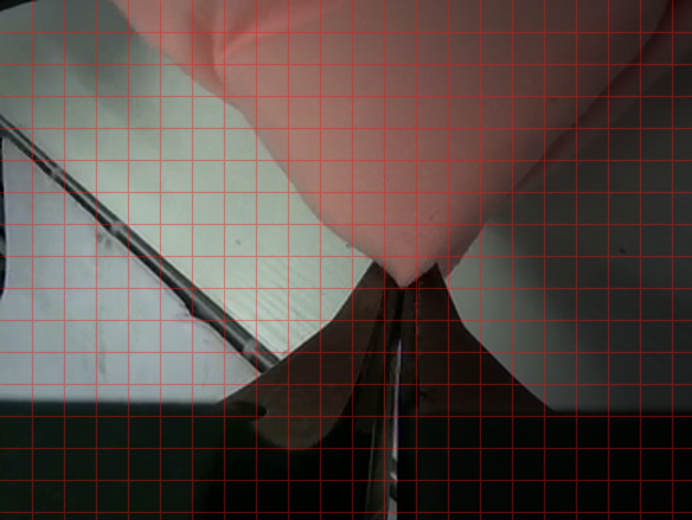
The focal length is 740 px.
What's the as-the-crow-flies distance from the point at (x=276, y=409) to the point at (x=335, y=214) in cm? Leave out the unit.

9.2

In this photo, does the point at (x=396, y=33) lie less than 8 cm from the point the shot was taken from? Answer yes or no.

no

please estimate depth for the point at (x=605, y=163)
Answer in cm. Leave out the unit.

17.8

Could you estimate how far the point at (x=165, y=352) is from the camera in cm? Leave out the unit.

35.6

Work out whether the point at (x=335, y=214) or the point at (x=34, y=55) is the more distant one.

point at (x=34, y=55)

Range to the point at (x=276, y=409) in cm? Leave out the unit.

7.8

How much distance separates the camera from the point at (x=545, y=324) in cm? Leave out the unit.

20.6

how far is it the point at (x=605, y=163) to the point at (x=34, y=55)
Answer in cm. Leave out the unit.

29.3

